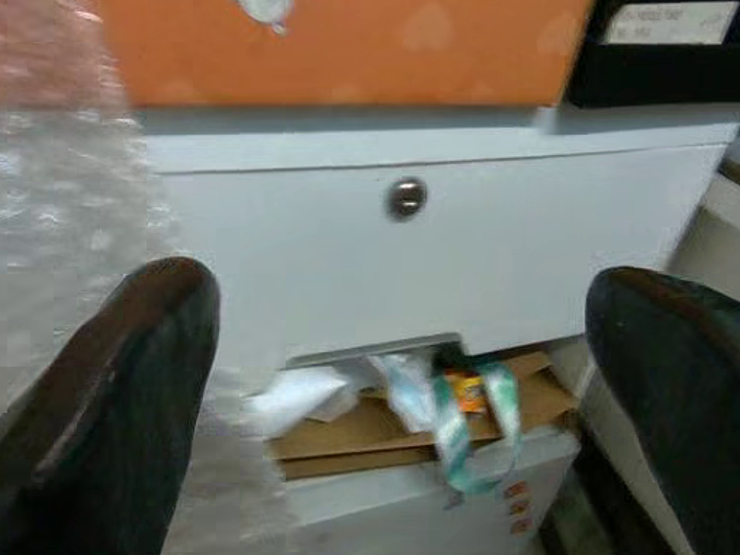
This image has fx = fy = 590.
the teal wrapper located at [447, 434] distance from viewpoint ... 17 in
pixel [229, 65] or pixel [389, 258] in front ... pixel [229, 65]
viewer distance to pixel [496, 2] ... 9 in
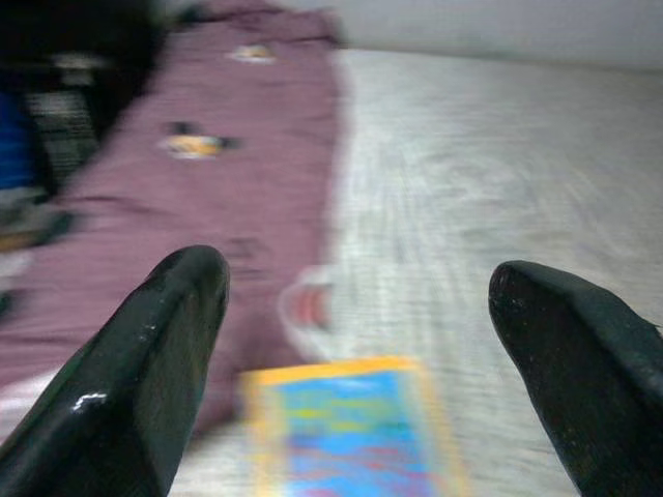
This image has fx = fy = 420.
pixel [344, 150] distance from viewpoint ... 31 in
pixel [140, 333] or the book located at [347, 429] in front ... pixel [140, 333]
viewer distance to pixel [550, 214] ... 27 in
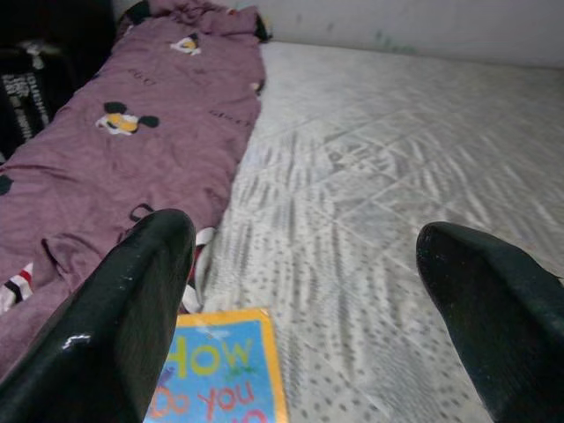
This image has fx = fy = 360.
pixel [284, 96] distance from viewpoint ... 38 in
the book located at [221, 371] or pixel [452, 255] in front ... pixel [452, 255]
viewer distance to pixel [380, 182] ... 27 in
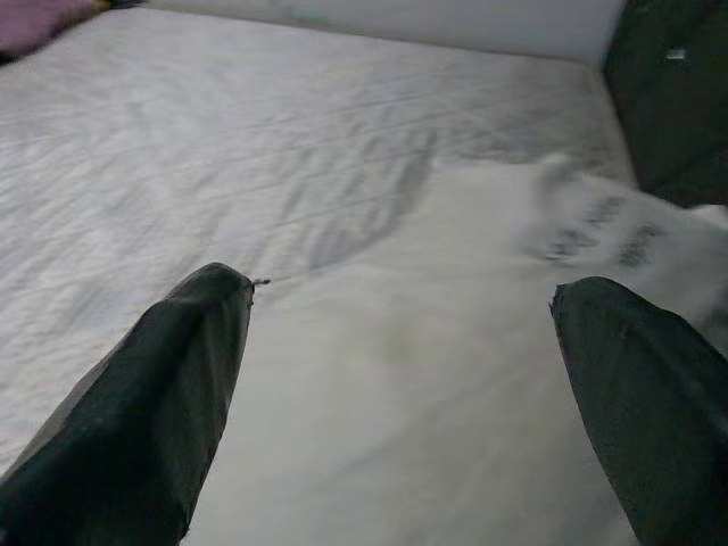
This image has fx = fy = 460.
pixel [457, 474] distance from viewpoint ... 10 in
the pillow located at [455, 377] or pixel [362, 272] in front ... the pillow located at [455, 377]
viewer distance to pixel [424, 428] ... 10 in
